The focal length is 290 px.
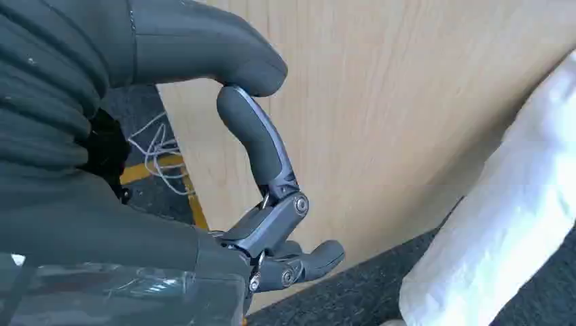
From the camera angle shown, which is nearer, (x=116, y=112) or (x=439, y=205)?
(x=439, y=205)

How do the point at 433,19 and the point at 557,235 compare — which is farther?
the point at 557,235

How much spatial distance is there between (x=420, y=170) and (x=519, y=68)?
177mm

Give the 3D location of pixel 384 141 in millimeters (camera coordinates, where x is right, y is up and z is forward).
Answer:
(118, 29, 361)

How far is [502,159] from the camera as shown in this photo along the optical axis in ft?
1.235

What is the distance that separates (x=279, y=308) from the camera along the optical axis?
609mm

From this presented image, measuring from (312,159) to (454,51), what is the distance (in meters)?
0.182

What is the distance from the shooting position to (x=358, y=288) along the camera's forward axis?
0.643m

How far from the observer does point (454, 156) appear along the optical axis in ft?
1.522

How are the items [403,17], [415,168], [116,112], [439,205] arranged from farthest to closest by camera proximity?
[116,112]
[439,205]
[415,168]
[403,17]

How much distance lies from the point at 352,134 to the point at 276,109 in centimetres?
10.7

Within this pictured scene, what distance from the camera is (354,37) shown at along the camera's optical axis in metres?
0.239

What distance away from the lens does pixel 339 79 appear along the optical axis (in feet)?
0.869

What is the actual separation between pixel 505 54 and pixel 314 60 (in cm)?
24.7

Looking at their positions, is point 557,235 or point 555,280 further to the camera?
point 555,280

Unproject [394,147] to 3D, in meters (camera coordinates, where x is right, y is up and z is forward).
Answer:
(0.137, 0.023, 0.379)

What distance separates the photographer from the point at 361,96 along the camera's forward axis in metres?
0.290

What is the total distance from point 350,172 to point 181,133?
22.3 centimetres

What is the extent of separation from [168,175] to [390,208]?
0.579 meters

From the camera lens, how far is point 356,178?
398 mm

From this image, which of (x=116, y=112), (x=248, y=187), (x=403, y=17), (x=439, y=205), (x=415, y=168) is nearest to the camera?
(x=403, y=17)

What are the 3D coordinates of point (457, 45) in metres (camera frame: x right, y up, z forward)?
(0.169, 0.120, 0.292)

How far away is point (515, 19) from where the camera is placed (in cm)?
29.7
